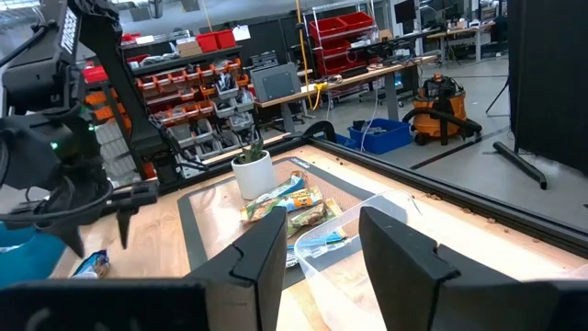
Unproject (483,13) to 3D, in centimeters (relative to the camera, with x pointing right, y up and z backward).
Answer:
(346.5, 284.5, -545.7)

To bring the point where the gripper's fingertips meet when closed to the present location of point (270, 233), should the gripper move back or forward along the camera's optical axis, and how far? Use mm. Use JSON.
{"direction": "back", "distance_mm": 29}

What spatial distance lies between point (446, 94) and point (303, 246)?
2.731 m

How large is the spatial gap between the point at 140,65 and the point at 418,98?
92.24 inches

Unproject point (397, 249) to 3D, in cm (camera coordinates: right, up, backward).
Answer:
(2.6, -2.1, -7.6)

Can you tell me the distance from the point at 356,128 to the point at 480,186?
4.644ft

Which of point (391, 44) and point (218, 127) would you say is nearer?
point (218, 127)

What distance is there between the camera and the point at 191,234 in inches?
19.39

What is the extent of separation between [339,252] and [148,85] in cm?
212.7

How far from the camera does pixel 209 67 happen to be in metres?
2.152

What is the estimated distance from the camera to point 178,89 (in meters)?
2.175

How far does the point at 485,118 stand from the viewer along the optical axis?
9.993 feet

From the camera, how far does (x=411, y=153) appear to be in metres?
2.652

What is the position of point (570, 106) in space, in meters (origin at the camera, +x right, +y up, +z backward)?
(1.636, 0.367, -1.768)

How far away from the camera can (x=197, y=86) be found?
2.194 meters

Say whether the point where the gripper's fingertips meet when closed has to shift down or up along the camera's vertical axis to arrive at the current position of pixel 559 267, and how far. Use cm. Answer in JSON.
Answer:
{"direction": "down", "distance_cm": 7.5}

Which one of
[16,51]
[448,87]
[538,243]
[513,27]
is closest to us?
[538,243]

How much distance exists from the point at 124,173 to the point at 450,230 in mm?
2727

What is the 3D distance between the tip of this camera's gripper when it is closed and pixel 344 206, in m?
0.366

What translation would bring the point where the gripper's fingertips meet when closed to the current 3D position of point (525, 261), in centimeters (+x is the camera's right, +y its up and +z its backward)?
(21.7, -7.4, -18.4)

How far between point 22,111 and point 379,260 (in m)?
0.451

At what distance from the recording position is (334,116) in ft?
12.911

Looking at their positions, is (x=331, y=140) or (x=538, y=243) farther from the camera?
(x=331, y=140)

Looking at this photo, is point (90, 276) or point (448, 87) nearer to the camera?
point (90, 276)

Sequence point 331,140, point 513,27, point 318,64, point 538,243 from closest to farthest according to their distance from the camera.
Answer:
point 538,243, point 331,140, point 513,27, point 318,64

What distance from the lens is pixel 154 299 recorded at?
3.5 cm

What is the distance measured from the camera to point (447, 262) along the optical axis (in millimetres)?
65
